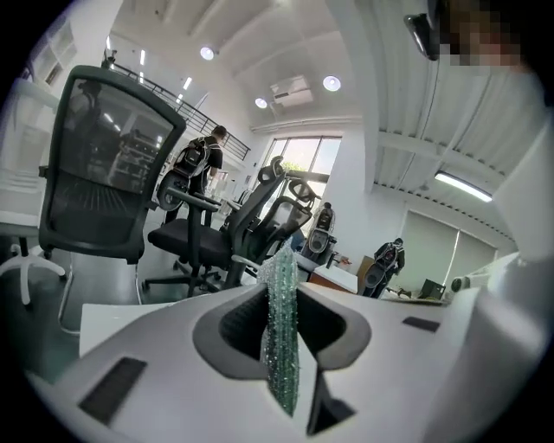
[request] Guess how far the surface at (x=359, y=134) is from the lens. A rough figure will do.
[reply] Around 3.4 m.
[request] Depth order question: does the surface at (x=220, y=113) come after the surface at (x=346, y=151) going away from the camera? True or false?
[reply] True.
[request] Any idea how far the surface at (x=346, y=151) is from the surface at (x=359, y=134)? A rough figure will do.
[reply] Around 0.8 m.
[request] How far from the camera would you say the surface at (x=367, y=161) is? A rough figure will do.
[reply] Around 2.1 m.
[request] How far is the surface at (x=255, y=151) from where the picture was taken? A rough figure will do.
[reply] Around 5.9 m.
